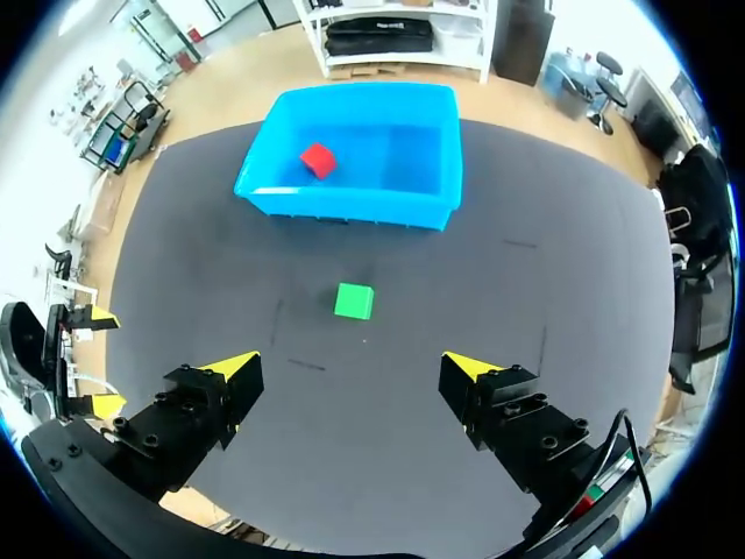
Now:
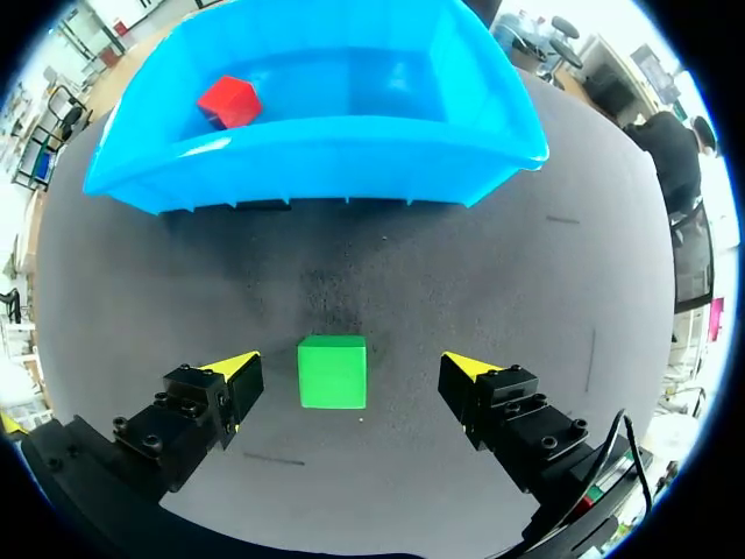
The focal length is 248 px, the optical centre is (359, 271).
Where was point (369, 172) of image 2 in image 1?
[382, 211]
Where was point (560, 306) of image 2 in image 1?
[508, 302]
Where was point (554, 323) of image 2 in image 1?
[501, 312]
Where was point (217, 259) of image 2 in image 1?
[304, 244]
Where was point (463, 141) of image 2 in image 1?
[412, 199]
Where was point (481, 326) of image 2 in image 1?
[442, 300]
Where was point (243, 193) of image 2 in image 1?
[324, 213]
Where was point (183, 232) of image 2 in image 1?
[285, 228]
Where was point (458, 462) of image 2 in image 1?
[420, 396]
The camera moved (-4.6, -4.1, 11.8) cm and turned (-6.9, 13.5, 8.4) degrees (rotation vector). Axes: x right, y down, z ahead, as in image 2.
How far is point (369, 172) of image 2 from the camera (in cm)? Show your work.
In image 1: (382, 211)
Lens distortion: small
Without the rotation = (382, 211) rotated by (6.9, -13.5, -8.4) degrees = (311, 179)
Disparity in x = 311 − 369 = -58 px
Pixels from centre = 311 − 359 = -48 px
Depth = (focal length × move right − pixels from centre × move ahead) / disparity = (248 × (-4.6) − (-48) × 11.8) / (-58) = (-1140.8 − (-566.4)) / (-58) = -574.4 / (-58) = 9.9 cm
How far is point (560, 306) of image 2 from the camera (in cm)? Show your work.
In image 1: (508, 302)
Lens distortion: too large to triangulate
Depth ≈ 13.1 cm
